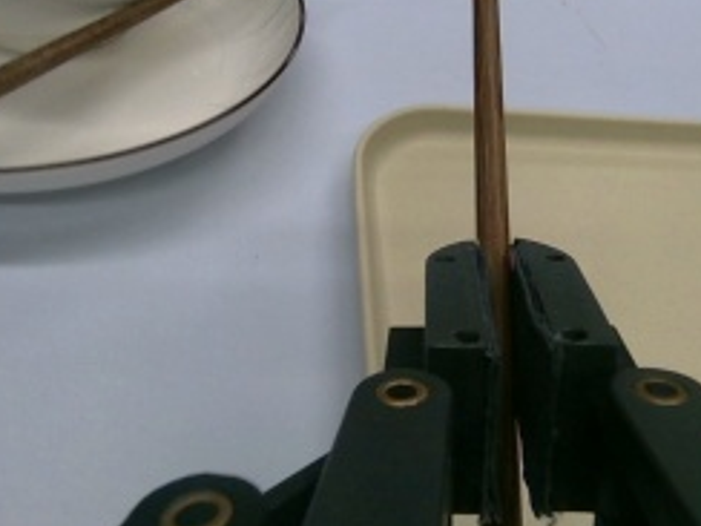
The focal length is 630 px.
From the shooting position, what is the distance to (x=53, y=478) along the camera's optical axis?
0.157m

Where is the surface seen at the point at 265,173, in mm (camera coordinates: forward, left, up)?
(227, 29, 32)

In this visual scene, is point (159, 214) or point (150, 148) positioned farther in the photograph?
point (159, 214)

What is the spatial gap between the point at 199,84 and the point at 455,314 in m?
0.190

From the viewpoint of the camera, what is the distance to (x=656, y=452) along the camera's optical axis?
2.32 inches

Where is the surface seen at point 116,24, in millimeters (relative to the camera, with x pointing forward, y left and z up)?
(215, 76, 78)

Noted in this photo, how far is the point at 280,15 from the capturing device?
0.825 feet

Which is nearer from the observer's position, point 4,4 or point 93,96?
point 4,4

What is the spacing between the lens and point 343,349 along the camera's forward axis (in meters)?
0.184

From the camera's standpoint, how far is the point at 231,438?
16.5cm

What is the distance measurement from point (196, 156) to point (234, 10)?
7.9 centimetres

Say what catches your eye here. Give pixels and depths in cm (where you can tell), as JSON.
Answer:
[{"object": "white plate", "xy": [124, 116], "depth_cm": 23.0}, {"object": "brown chopstick", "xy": [484, 87]}]

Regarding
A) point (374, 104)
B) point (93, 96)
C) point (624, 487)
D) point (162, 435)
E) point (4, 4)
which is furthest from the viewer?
point (374, 104)

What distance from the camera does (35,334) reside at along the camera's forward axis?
18.1 centimetres

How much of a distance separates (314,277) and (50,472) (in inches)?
3.38

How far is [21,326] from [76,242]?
3.1 centimetres

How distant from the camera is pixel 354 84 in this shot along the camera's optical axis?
264 mm

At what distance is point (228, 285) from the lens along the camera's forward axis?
0.640 ft
